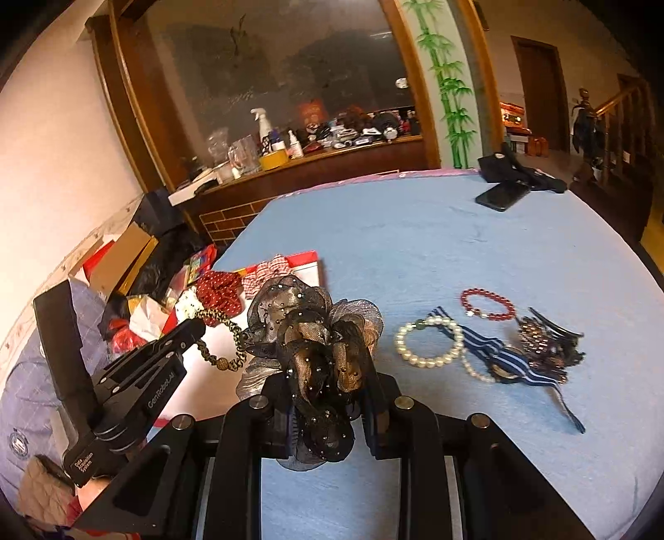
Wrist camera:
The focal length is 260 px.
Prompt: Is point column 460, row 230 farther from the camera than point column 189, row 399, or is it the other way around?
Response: point column 460, row 230

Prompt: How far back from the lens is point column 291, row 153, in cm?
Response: 88.8

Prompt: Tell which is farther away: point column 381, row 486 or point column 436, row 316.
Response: point column 436, row 316

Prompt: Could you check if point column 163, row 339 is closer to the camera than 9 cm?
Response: no

